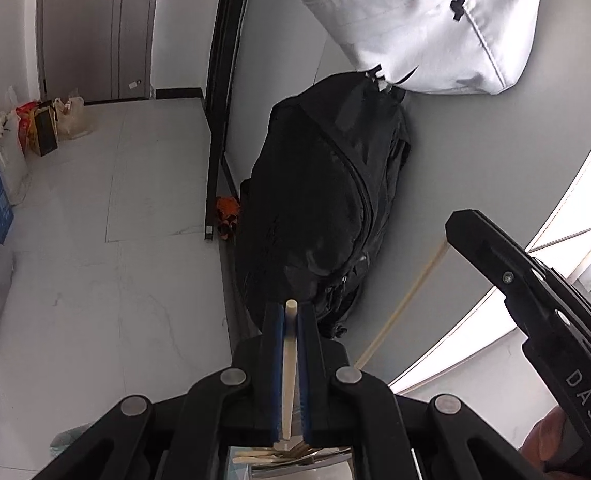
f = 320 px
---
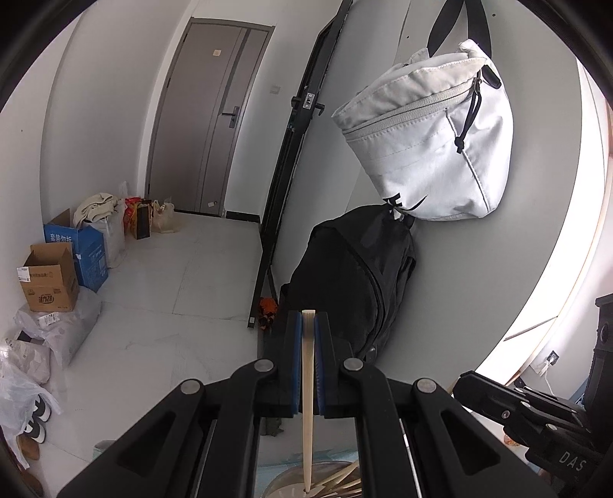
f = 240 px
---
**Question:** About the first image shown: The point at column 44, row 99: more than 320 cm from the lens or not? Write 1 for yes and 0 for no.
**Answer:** 0

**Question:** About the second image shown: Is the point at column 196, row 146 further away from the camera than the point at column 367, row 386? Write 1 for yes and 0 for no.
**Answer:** 1

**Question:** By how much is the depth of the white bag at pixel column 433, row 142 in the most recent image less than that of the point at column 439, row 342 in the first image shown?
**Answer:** 19.6 cm

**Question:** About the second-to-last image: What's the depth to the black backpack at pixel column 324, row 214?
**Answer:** approx. 37.1 cm

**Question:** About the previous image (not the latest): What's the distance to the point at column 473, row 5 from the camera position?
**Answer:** approx. 17.8 cm

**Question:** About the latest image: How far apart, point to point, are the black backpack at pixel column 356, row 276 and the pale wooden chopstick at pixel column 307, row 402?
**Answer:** approx. 24.8 cm

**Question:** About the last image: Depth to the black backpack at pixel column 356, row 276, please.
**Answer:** approx. 34.0 cm

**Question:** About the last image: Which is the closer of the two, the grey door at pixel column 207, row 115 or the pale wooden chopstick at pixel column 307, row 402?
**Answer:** the pale wooden chopstick

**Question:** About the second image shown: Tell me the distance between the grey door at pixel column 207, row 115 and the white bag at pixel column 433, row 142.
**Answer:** approx. 221.2 cm

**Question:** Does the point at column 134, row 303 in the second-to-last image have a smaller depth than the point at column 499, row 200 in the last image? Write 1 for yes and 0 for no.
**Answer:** 0

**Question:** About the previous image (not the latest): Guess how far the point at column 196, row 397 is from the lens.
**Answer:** approx. 6.8 cm

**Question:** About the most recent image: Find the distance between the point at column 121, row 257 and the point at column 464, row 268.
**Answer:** approx. 165.3 cm

